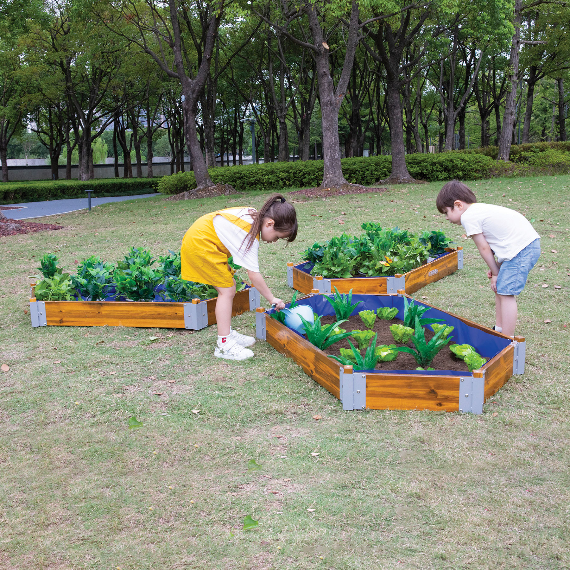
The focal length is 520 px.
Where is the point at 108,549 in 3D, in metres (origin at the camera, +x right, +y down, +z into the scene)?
(-0.78, 1.16, 2.28)

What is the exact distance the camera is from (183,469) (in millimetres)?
2867

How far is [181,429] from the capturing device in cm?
329

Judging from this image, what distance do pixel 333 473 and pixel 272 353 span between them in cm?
175

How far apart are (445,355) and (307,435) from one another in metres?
1.44

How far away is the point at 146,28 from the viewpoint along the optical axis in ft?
58.1

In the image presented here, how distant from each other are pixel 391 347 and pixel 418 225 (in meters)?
6.81

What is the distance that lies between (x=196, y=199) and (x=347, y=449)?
15.9m

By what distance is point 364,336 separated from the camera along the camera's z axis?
13.2 ft

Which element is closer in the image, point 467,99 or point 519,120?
point 467,99

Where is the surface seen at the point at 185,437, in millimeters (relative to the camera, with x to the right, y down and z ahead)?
(-612, 940, 3191)

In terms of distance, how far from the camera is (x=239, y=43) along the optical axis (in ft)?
88.3

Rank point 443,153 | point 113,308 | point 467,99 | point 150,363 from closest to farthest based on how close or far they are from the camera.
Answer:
point 150,363 < point 113,308 < point 443,153 < point 467,99

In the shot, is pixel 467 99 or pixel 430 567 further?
pixel 467 99

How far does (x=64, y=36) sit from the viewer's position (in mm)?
26312

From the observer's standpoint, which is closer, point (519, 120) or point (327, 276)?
point (327, 276)

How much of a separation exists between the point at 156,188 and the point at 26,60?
11033 millimetres

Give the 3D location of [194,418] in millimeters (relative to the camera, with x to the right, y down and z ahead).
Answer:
(-596, 881, 3426)

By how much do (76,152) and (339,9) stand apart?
5523 cm

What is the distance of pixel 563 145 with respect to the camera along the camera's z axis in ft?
84.6

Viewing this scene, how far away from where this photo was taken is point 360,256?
6090 mm

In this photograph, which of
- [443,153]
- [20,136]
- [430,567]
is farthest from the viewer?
[20,136]

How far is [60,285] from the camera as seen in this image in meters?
5.49
